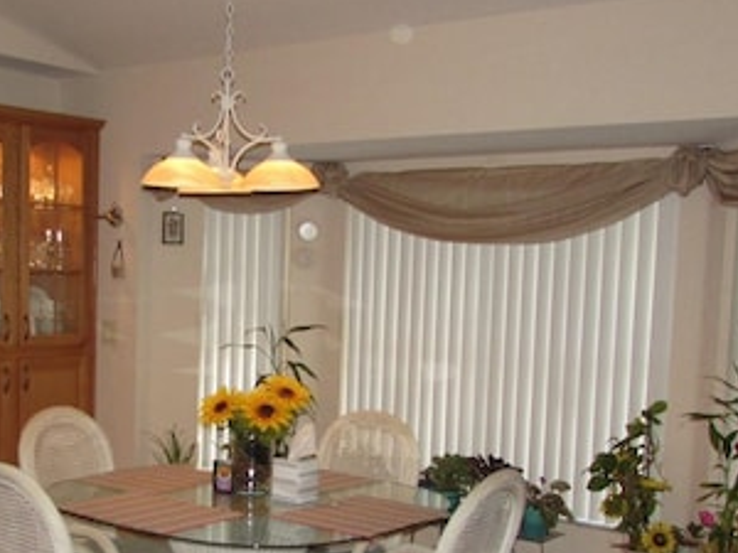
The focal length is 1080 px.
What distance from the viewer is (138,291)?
5.31 metres

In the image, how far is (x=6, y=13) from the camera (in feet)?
15.9

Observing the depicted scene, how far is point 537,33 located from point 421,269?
1.32m

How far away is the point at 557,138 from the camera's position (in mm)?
4226

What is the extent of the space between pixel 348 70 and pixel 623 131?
1168 millimetres

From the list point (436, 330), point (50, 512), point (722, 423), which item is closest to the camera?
point (50, 512)

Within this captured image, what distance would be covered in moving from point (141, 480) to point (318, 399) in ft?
5.62

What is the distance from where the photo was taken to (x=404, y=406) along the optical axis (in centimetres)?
504

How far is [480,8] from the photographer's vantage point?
13.4 ft

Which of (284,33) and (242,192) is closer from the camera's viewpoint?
(242,192)

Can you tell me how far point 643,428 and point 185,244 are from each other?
8.00 ft

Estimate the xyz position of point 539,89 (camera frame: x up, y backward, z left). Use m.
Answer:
(0.66, -4.05, -0.61)

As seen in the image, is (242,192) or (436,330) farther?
(436,330)

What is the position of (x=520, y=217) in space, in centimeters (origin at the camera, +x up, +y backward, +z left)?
(23, -453, -61)

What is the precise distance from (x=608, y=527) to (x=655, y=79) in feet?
6.03

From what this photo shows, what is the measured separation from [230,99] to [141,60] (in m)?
2.17

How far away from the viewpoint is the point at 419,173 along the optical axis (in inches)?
192

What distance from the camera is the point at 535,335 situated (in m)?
4.70

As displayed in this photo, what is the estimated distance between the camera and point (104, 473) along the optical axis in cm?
382

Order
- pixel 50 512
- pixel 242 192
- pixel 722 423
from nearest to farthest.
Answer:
1. pixel 50 512
2. pixel 242 192
3. pixel 722 423

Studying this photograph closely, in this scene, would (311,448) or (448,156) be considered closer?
(311,448)

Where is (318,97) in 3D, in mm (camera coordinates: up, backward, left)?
(744, -4618, 218)

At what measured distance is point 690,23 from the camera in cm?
372
